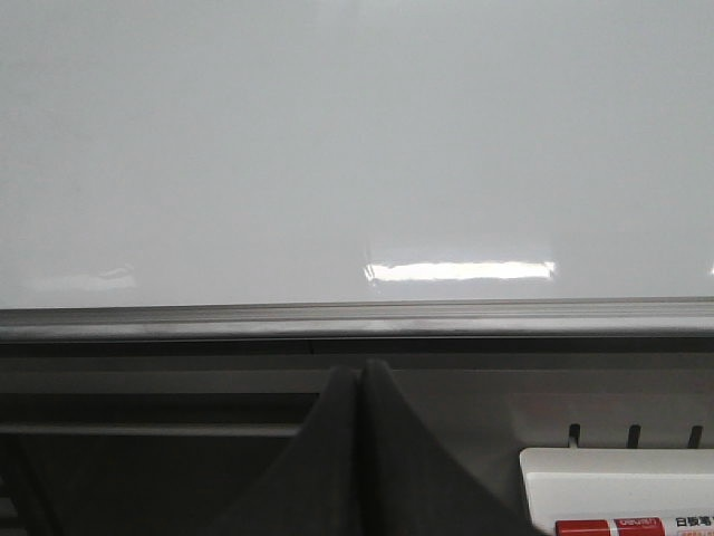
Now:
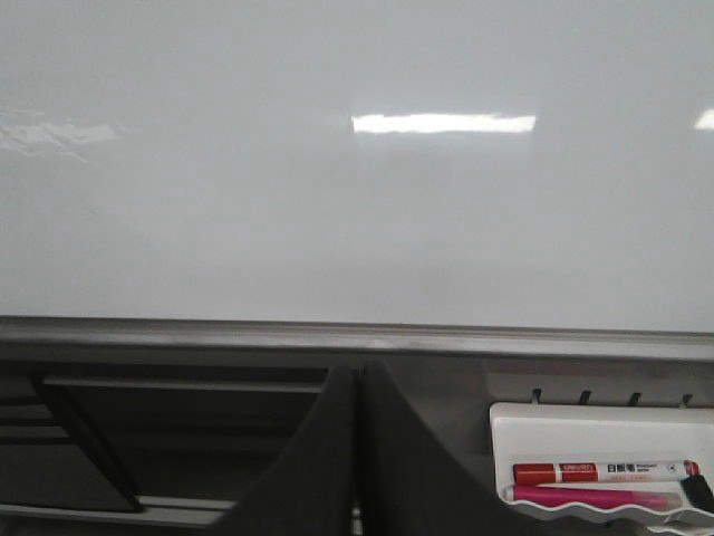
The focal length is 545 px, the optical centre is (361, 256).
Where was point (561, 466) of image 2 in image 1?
[617, 521]
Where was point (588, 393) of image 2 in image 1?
[637, 430]
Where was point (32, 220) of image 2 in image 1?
[15, 202]
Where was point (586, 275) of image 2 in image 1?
[612, 231]
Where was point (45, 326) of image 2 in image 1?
[4, 320]
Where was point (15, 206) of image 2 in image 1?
out of view
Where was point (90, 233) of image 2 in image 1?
[72, 213]
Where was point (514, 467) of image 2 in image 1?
[557, 524]
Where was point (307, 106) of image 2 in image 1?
[304, 72]
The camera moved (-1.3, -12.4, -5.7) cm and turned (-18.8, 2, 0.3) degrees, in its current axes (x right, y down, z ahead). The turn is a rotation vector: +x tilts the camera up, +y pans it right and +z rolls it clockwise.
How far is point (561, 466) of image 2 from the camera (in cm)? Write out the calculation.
Match in image 1: (617, 521)
Lens distortion: small
With the camera's turn undone = (617, 521) rotated by (18.8, -2, -0.3) degrees = (573, 321)
Parallax in y = 321 - 466 = -145 px
Pixels from centre = 321 - 256 = 65 px
Depth = (focal length * move down - pixels from centre * move ahead) / parallax = (545 * (-12.4) - 65 * (-5.7)) / (-145) = (-6758 - (-370.5)) / (-145) = -6387.5 / (-145) = 44.1 cm
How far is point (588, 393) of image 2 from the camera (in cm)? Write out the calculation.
Match in image 1: (637, 430)
Lens distortion: small
With the camera's turn undone = (637, 430) rotated by (18.8, -2, -0.3) degrees = (602, 243)
Parallax in y = 243 - 393 = -150 px
Pixels from centre = 243 - 256 = -13 px
Depth = (focal length * move down - pixels from centre * move ahead) / parallax = (545 * (-12.4) - (-13) * (-5.7)) / (-150) = (-6758 - 74.1) / (-150) = -6832.1 / (-150) = 45.5 cm
